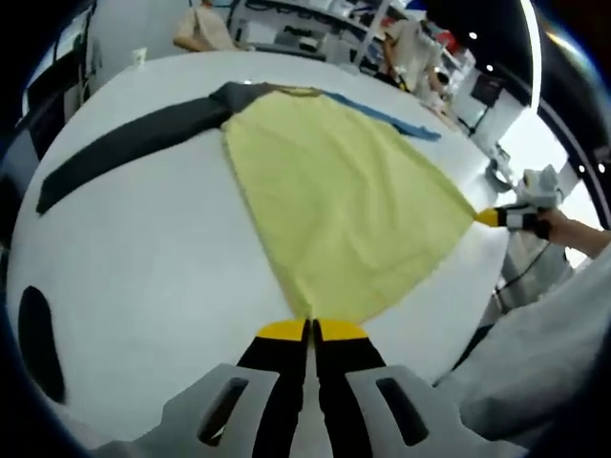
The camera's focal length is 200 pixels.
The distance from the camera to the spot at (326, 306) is 14.3 cm.
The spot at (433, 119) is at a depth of 84.8 cm.
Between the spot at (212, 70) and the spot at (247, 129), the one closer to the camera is the spot at (247, 129).
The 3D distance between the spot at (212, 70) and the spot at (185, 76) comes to 8.6 cm.
